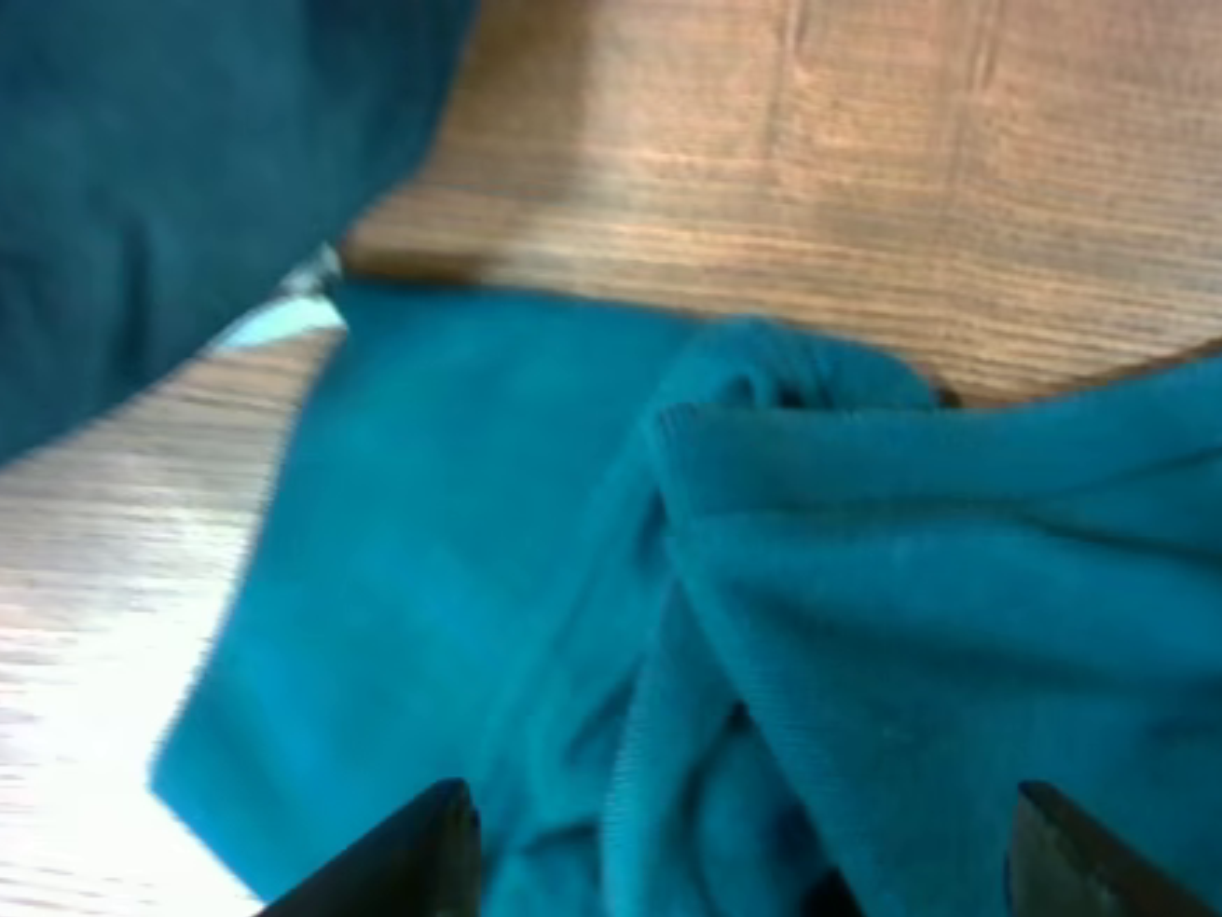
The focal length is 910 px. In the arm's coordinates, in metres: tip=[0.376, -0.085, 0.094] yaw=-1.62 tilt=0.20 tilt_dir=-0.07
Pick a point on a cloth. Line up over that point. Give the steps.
Cloth: pixel (124, 152)
Spot straight below the gripper: (745, 537)
Error right in the picture ≈ -0.080 m
Error up in the picture ≈ 0.070 m
Picture right, in the arm's axes = (cos(yaw), sin(yaw)) = (cos(-1.62), sin(-1.62)) = (-0.049, -0.999)
Picture up, in the arm's axes = (-sin(yaw), cos(yaw)) = (0.999, -0.049)
Move = error right × picture right + error up × picture up = -0.080 × (-0.049, -0.999) + 0.070 × (0.999, -0.049) = (0.074, 0.076) m
Target = tip + move = (0.376, -0.085) + (0.074, 0.076) = (0.450, -0.009) m
Length of the move = √(0.074² + 0.076²) = 0.106 m
Lined up to begin with (within 0.02 m)? 0.106 ≥ 0.02, so no
